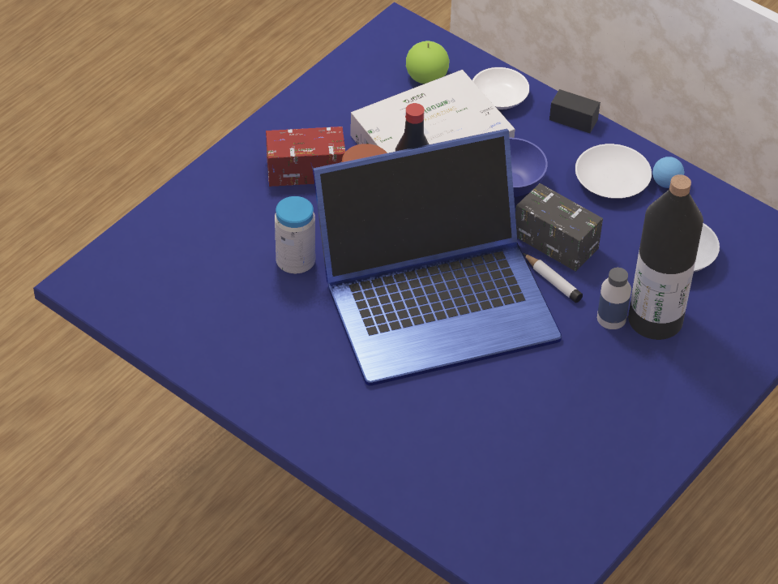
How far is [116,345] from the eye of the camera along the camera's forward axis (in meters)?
3.120

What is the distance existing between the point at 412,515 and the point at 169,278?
23.71 inches

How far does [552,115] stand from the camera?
3463mm

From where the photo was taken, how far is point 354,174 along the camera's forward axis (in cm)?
313.0

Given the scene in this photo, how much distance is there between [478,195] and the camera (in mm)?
3208

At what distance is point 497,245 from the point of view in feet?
10.682

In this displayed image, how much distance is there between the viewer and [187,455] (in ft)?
12.286

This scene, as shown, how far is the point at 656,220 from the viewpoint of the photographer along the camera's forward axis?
2.977 metres

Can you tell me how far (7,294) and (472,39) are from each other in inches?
41.97

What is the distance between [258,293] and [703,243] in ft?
2.420

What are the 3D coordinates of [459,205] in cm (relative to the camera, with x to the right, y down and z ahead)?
(11.5, -14.0, 320.6)

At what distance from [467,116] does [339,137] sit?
0.227 meters

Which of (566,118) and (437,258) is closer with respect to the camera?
(437,258)

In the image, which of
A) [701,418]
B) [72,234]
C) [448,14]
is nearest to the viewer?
[701,418]

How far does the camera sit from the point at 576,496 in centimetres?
294.0

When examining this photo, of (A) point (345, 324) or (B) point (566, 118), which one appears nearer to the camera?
(A) point (345, 324)

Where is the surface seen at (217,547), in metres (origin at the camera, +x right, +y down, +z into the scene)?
(-0.312, 0.465, 3.608)
